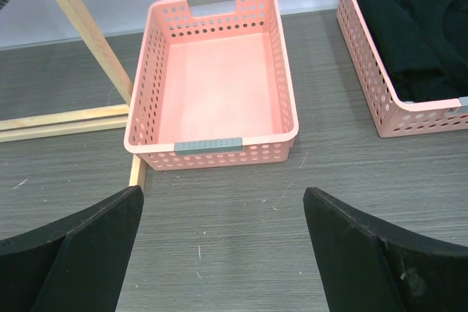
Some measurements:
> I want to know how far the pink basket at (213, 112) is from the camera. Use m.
0.446 metres
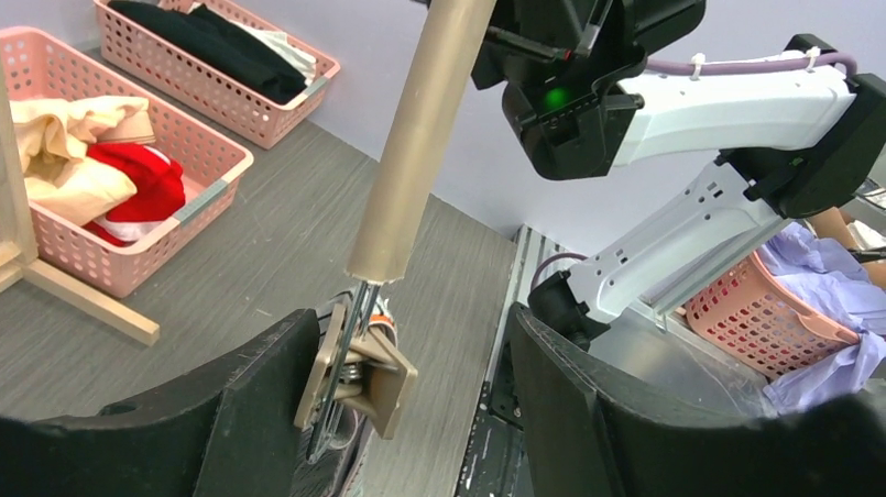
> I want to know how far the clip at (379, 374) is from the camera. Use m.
0.121 metres
